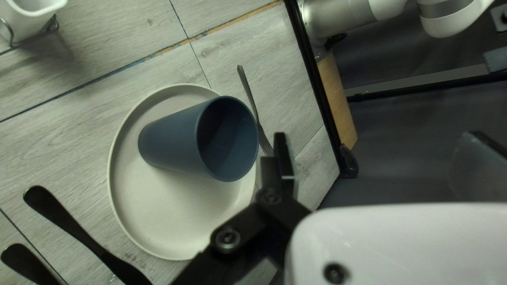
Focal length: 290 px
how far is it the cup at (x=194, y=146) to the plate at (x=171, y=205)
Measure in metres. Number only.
0.18
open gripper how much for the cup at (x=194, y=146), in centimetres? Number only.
8
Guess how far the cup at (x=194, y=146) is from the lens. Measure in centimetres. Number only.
27
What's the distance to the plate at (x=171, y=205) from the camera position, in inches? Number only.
16
